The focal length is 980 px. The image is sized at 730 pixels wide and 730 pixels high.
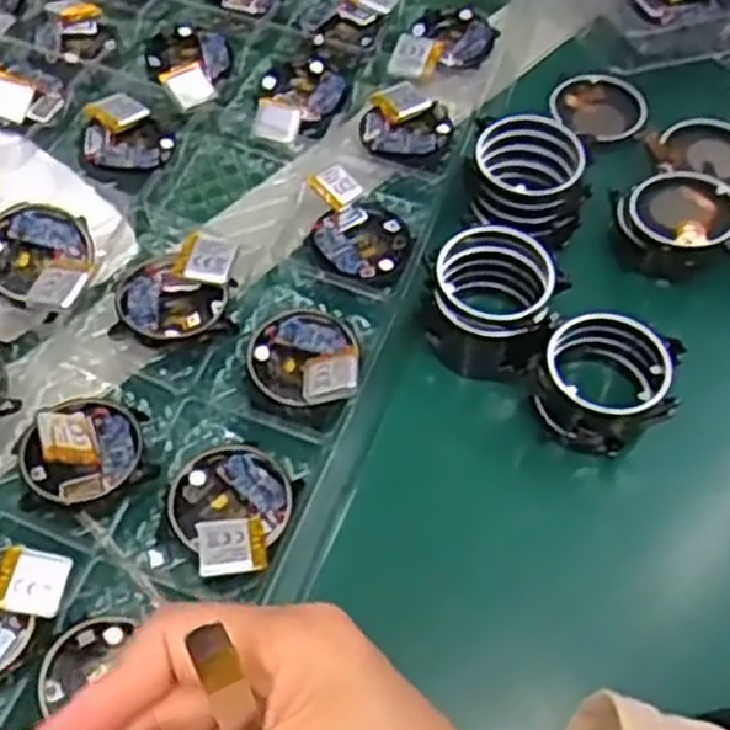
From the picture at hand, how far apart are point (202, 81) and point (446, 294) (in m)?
0.178

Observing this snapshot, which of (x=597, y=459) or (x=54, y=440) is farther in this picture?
(x=597, y=459)

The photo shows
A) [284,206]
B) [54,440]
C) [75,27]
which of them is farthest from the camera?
[75,27]

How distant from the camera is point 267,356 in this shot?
387 mm

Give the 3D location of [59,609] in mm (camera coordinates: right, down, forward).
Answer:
(-101, 81, 321)

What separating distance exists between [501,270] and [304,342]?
86 mm

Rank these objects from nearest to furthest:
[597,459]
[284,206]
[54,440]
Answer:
[54,440]
[597,459]
[284,206]

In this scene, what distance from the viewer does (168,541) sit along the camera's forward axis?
0.351 metres

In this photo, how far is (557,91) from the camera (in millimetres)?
484

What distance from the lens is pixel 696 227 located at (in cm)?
40.9

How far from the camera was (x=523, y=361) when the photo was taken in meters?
0.393

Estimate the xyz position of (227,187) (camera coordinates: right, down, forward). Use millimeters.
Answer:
(-63, -80, 441)

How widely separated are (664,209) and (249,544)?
8.92 inches

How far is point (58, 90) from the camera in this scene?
44.5 cm

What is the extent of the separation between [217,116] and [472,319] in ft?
0.552

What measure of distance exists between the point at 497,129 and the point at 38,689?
11.31 inches

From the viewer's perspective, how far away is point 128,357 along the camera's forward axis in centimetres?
38.4

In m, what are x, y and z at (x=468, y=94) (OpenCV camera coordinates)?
(0.050, -0.132, 0.480)

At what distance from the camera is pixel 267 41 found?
1.628 ft

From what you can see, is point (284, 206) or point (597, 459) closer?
point (597, 459)

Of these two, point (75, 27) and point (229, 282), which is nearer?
point (229, 282)

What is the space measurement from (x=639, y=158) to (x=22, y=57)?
0.296 metres

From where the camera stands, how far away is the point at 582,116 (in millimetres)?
483
